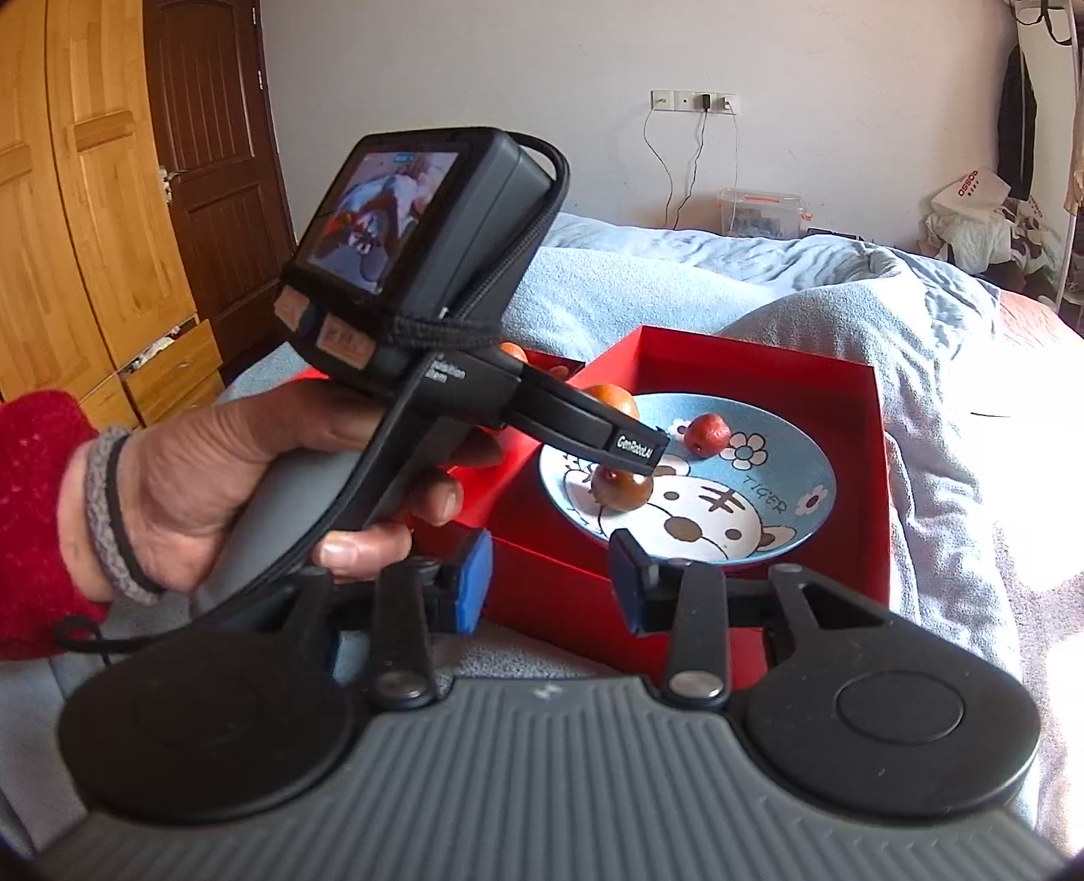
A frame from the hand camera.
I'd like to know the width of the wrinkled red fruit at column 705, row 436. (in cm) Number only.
3.5
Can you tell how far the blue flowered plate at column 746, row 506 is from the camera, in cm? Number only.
32.7
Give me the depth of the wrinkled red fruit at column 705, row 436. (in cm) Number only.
37.2
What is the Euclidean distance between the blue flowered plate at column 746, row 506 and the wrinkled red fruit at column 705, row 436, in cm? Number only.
6.8
